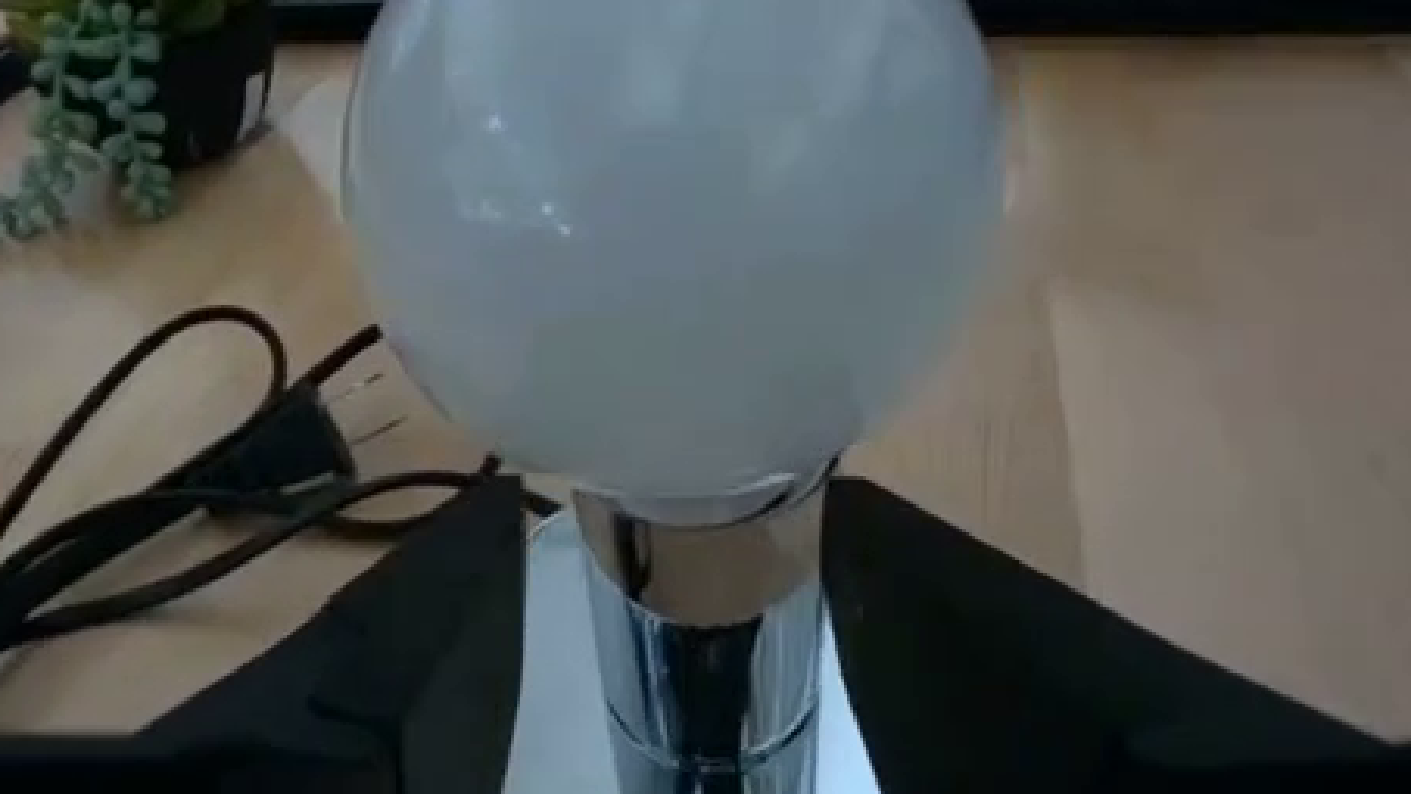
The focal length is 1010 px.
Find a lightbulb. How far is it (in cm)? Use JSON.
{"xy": [671, 163], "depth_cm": 7.2}
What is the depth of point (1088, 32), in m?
0.419
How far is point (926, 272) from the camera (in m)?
0.080
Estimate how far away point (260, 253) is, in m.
0.364
